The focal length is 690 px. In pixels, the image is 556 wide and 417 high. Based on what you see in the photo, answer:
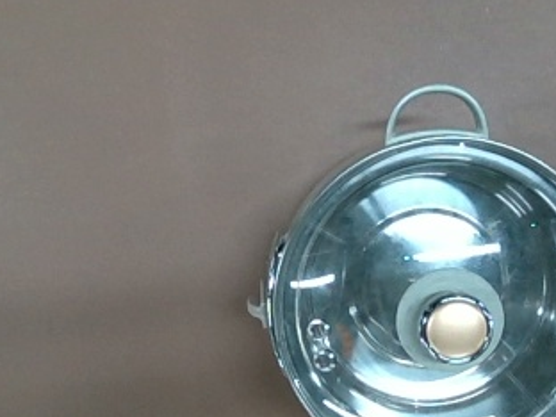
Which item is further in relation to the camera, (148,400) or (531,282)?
(148,400)

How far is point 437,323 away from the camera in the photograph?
42.0cm

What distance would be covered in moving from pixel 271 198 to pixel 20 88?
239 mm

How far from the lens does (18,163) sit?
2.063 feet

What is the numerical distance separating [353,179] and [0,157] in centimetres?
33.3

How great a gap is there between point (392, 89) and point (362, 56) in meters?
0.038

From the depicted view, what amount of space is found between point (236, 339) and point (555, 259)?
282 millimetres

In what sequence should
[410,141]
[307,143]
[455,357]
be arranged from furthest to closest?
[307,143]
[410,141]
[455,357]

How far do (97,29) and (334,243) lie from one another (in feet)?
0.918

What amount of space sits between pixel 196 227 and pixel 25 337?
189mm

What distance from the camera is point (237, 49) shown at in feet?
1.992

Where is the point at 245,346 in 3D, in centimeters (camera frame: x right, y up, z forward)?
(-2.9, -12.5, 61.7)

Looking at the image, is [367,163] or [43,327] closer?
[367,163]

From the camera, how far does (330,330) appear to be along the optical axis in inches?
21.03

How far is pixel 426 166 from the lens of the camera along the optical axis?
50.7 centimetres

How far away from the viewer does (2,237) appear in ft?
2.077

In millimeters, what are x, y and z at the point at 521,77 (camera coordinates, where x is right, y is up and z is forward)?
(208, 111, 586)

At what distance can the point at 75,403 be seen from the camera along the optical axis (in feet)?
2.076

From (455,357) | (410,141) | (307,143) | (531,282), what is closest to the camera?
(455,357)

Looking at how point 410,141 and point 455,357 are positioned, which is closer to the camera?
point 455,357

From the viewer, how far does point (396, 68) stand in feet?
1.953

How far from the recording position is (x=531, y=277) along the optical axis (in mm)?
530

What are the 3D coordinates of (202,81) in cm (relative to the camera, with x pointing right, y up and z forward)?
(-6.4, 10.8, 61.1)
